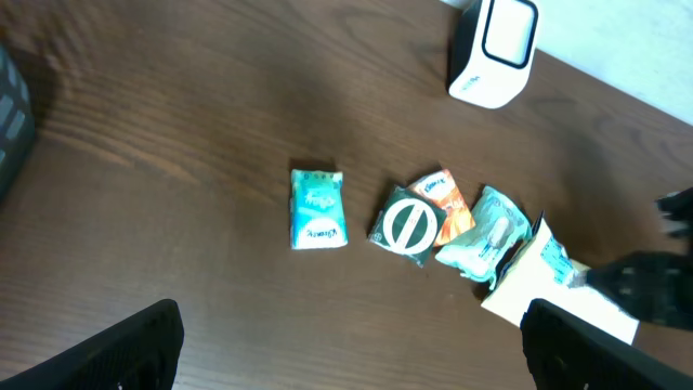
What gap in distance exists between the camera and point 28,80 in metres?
0.302

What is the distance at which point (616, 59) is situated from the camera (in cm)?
54.7

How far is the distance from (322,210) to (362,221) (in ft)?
0.211

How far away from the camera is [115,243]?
0.298 m

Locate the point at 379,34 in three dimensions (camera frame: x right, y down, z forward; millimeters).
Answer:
(38, -206, 446)

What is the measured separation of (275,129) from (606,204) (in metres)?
0.500

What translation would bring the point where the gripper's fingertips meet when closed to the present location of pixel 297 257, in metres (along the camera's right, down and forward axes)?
(-0.051, 0.027, 0.254)

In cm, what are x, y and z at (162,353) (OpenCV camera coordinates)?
(-4.7, 4.0, 8.7)

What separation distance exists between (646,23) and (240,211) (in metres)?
0.595

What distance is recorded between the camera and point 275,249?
1.125 ft

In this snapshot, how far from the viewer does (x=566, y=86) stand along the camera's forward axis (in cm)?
55.5

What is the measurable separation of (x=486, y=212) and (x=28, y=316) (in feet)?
1.426

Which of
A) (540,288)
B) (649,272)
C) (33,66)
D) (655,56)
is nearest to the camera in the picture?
(33,66)

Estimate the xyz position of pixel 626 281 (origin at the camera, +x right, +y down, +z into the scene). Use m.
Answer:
(0.279, 0.086, 0.351)

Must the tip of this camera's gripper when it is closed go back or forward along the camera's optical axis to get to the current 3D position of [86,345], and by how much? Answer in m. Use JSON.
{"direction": "back", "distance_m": 0.027}

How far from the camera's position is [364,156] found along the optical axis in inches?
15.75

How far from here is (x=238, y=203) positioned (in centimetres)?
34.1

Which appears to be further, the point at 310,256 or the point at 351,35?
the point at 351,35

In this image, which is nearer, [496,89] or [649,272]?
[649,272]

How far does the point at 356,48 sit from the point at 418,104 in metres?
0.103

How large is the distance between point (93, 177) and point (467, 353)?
0.413 m

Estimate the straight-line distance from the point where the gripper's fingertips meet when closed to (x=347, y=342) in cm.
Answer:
27.6

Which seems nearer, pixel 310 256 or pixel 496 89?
pixel 310 256

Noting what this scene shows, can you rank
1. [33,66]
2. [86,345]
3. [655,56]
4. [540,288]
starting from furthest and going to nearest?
[655,56]
[540,288]
[33,66]
[86,345]

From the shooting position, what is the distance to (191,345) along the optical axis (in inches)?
11.84

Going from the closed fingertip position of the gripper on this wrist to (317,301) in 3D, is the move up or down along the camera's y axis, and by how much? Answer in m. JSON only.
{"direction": "down", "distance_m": 0.071}

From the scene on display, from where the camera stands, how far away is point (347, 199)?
0.381 metres
